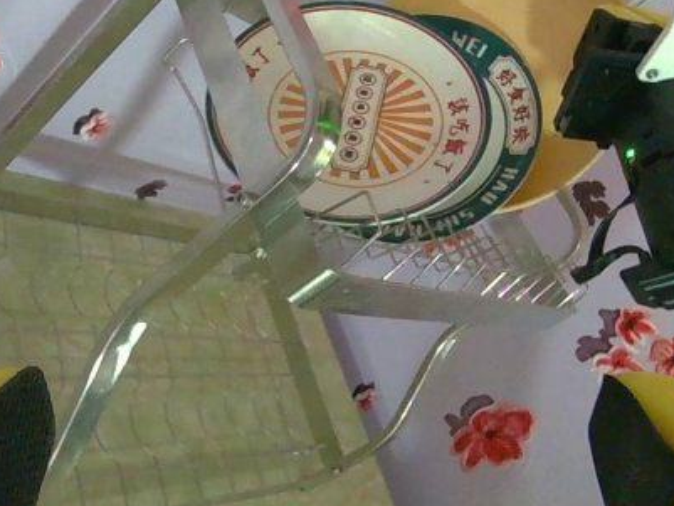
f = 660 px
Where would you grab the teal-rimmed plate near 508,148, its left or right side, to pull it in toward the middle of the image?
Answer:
left
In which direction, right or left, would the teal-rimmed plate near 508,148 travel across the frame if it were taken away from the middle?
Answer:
right
